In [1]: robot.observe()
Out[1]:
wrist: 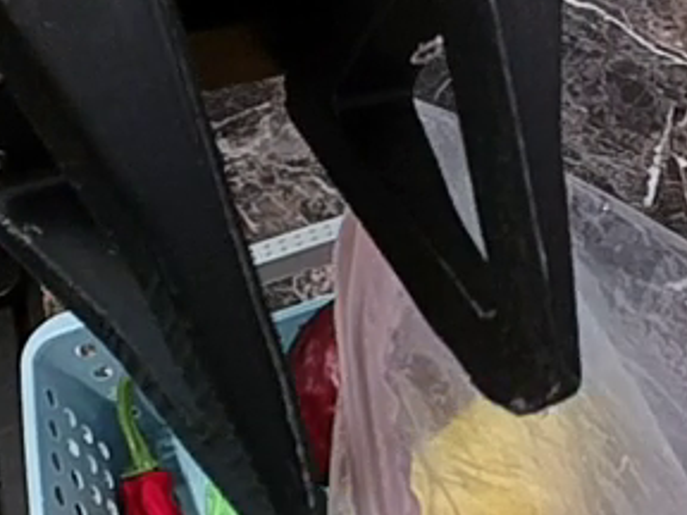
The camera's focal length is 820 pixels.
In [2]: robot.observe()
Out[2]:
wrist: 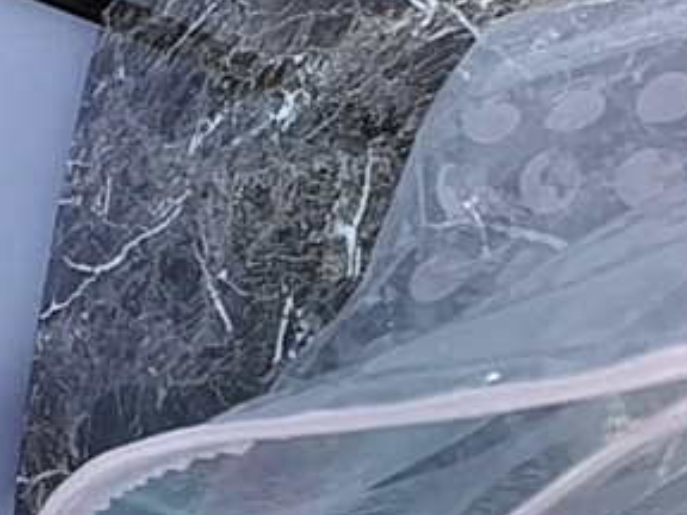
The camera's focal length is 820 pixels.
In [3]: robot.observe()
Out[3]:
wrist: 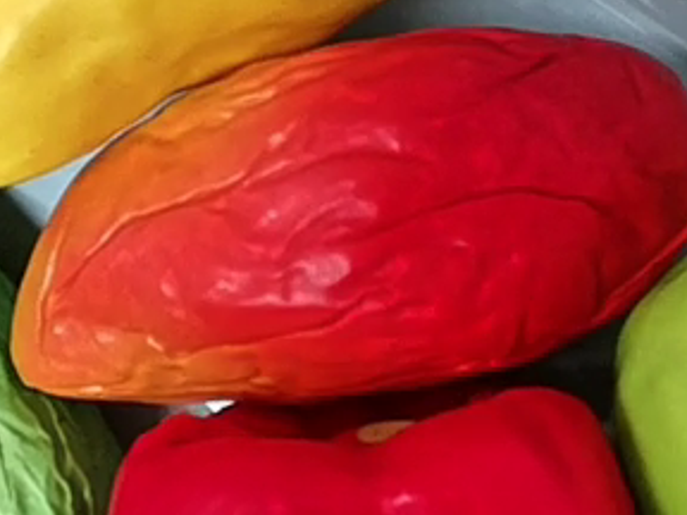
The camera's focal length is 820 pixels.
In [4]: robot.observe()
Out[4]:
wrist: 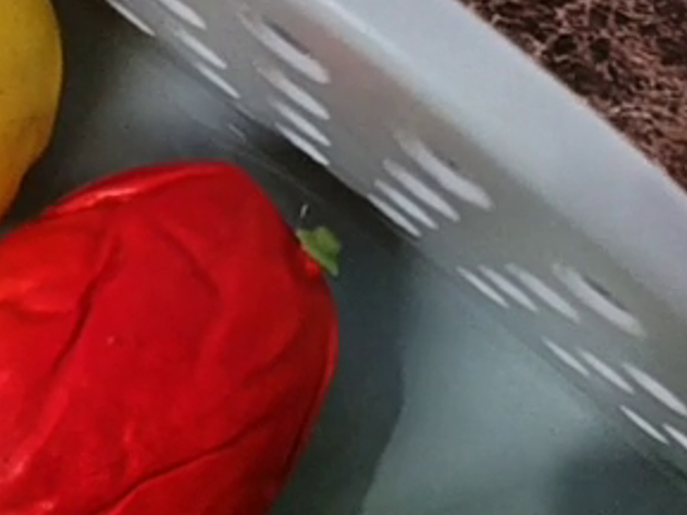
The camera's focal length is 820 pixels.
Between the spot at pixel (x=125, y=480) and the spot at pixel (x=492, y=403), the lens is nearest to the spot at pixel (x=125, y=480).
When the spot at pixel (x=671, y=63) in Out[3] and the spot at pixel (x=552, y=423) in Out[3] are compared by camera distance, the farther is the spot at pixel (x=671, y=63) in Out[3].
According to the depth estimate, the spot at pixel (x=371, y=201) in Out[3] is 3.9 in from the camera.
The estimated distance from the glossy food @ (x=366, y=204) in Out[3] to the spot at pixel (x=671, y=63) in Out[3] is 2.8 in.
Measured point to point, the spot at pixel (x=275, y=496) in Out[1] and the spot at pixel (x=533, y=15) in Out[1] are 2.5 in apart.
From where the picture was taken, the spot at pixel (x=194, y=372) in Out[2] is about 20.3 in away.
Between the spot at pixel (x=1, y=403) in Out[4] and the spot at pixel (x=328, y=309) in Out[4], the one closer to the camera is the spot at pixel (x=1, y=403) in Out[4].
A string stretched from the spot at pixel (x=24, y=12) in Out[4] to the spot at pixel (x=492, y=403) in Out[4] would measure 3.5 in.
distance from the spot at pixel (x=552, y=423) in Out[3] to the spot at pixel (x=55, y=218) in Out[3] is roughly 3.1 in
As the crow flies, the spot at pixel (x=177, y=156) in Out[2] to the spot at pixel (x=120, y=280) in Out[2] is 4.4 in.
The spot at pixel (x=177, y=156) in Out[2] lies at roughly 24.0 in from the camera.
